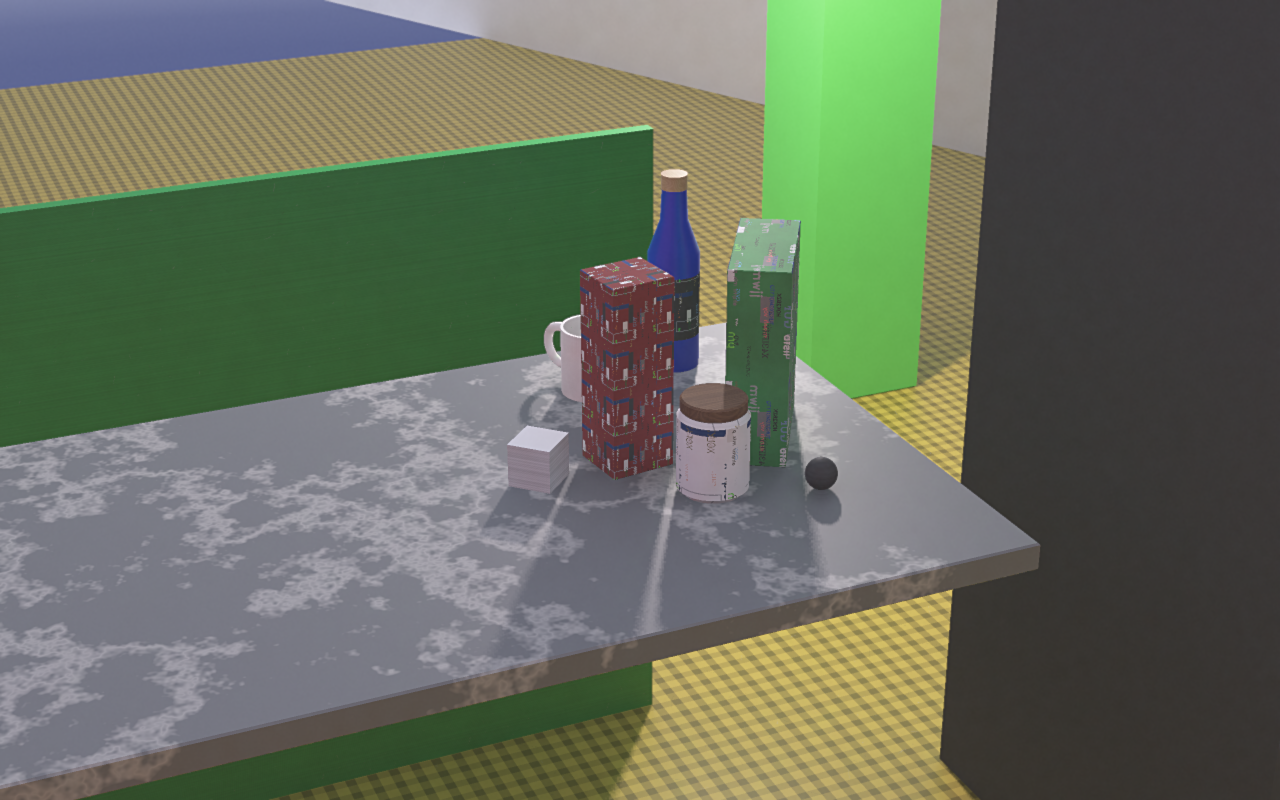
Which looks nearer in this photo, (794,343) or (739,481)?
(739,481)

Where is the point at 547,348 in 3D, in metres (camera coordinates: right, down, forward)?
(-0.106, -0.059, 2.223)

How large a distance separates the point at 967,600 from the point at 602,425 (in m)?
0.892

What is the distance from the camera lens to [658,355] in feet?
6.457

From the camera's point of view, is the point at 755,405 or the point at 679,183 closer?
the point at 755,405

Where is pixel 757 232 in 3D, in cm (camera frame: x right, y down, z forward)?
(12.3, -17.6, 204.0)

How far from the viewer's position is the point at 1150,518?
2.271 metres

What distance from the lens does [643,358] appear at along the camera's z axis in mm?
1960

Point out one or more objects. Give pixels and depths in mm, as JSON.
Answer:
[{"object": "box", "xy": [627, 366], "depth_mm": 1953}, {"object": "ball", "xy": [821, 473], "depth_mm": 1957}]

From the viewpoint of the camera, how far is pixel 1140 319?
2224mm

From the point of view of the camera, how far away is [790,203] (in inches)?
152.51

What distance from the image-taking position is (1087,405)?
2.349 metres

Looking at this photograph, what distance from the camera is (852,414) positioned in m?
2.142

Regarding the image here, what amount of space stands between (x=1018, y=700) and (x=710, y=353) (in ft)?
2.302

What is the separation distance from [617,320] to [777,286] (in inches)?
6.46

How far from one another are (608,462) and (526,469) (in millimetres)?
88

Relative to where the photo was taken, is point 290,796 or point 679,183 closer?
point 679,183

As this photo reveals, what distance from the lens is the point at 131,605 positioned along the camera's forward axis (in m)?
1.771
